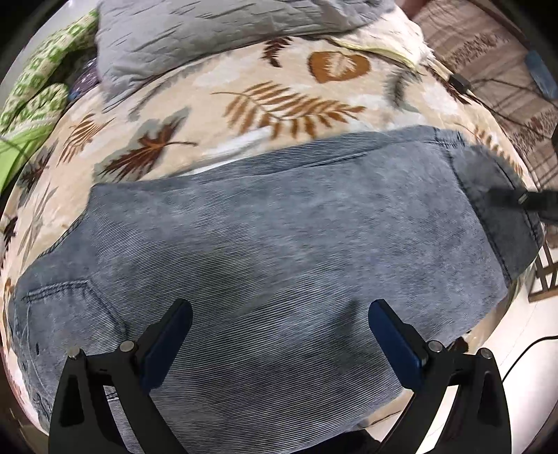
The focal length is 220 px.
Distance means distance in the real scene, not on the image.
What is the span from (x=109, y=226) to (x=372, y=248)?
19.2 cm

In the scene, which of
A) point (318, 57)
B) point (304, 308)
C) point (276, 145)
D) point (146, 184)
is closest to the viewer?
point (304, 308)

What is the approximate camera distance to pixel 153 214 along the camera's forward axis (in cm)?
13.7

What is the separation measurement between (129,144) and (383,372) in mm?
336

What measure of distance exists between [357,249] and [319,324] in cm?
5.4

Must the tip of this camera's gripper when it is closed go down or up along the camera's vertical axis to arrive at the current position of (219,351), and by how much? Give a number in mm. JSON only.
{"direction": "down", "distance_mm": 31}

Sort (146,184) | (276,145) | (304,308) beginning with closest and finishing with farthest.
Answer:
(304,308)
(146,184)
(276,145)

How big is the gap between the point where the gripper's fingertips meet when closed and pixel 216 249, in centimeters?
4.9

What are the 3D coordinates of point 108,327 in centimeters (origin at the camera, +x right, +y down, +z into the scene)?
(-11.7, 6.0, 10.4)

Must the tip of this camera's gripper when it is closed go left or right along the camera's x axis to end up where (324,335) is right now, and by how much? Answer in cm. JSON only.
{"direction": "right", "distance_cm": 2.7}

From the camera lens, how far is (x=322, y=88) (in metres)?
0.217

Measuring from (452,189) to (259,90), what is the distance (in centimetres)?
24.5

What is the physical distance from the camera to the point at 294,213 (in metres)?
0.141

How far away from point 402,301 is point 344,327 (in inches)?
1.71

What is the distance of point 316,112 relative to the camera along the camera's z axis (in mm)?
194

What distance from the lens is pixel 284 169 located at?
0.159 meters

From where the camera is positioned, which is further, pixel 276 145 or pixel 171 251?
pixel 276 145

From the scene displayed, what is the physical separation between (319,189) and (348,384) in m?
0.131

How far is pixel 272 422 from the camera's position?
0.308ft

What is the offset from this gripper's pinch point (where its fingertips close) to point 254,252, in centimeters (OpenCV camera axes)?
(-1.5, -2.7, 0.4)

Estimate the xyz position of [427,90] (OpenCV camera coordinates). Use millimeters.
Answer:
(240, -242, 218)

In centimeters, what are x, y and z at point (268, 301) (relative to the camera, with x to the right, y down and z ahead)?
(-0.6, 3.6, 12.2)

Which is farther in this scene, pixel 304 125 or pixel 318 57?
pixel 318 57

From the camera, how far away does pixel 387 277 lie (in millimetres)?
125

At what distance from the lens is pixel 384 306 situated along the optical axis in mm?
94

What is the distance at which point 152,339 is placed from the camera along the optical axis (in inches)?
2.68
